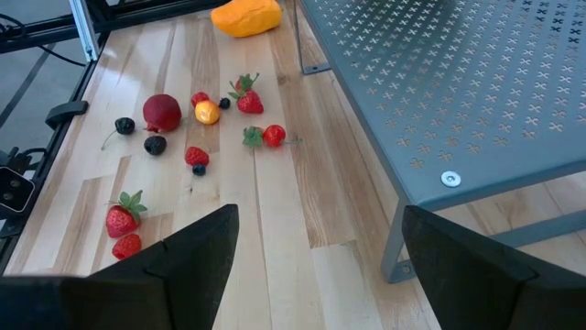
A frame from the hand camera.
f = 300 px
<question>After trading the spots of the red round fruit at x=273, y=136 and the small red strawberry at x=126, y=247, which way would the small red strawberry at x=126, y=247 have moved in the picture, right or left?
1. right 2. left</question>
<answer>1</answer>
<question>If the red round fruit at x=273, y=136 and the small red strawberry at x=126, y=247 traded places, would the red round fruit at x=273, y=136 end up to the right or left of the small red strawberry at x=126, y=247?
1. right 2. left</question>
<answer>2</answer>
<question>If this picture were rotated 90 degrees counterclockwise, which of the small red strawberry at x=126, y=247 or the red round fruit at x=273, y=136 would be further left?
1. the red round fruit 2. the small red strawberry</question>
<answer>1</answer>
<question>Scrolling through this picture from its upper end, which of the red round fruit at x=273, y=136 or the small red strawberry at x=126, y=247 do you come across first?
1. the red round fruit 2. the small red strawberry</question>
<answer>1</answer>
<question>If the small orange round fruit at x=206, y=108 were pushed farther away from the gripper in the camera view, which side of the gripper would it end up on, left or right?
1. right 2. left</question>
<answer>2</answer>
